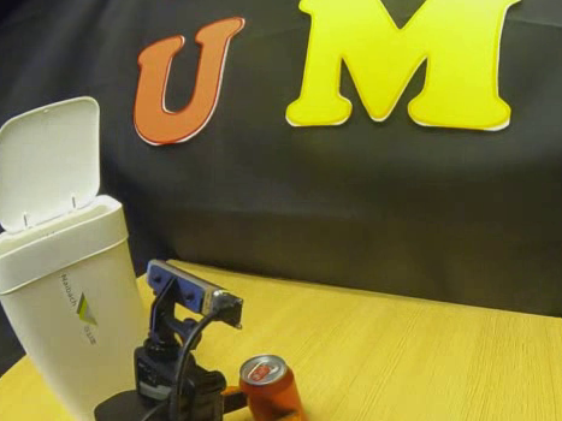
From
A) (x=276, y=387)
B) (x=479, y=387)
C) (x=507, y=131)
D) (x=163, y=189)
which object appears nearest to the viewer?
(x=276, y=387)

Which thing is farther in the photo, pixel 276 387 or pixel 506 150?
pixel 506 150

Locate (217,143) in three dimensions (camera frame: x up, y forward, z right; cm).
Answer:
(14.5, 73.3, -13.2)

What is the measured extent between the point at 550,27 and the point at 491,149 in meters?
0.233

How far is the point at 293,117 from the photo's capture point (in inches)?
24.93

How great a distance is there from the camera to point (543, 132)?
1.408 ft

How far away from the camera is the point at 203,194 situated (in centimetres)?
77.8

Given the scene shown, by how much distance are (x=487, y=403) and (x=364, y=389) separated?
0.169 meters

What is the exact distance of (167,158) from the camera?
31.93 inches

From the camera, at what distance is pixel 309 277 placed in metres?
0.735

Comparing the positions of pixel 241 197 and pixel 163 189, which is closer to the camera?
pixel 241 197

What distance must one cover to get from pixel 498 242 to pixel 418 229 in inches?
5.15

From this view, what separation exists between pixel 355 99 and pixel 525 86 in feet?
0.806

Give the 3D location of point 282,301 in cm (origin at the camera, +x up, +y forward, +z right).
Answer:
(-19.6, 74.4, -0.1)

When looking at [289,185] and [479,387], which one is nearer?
[479,387]

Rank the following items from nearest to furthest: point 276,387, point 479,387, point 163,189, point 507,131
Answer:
point 276,387 → point 479,387 → point 507,131 → point 163,189

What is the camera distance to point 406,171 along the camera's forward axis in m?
0.555

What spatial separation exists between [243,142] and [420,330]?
0.487 m

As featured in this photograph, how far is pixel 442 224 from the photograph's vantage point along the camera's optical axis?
1.820 feet

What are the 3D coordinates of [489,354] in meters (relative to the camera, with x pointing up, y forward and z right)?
(-0.241, 0.468, 0.300)

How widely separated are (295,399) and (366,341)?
0.237m

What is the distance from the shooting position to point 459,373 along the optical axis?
1.449 ft

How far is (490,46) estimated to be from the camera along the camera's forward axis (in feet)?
1.460
